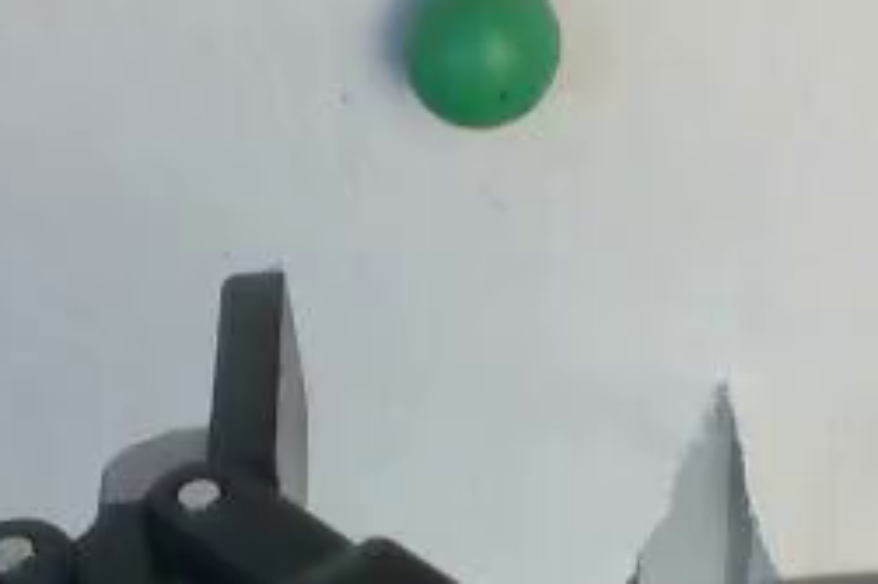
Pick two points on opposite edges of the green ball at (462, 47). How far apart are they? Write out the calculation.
Actual size ≈ 4.1 cm
Edges: (407, 47), (557, 47)
Size in pixels = 557 - 407 = 150 px
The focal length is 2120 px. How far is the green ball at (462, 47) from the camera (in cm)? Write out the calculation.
Distance from the camera = focal length × actual size / size in pixels = 2120 × 4.1 / 150 = 57.9 cm
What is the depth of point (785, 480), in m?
0.729
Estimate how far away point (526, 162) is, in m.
0.638
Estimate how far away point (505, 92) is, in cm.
57.5
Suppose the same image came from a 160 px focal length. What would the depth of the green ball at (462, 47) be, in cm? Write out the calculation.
Distance from the camera = focal length × actual size / size in pixels = 160 × 4.1 / 150 = 4.4 cm
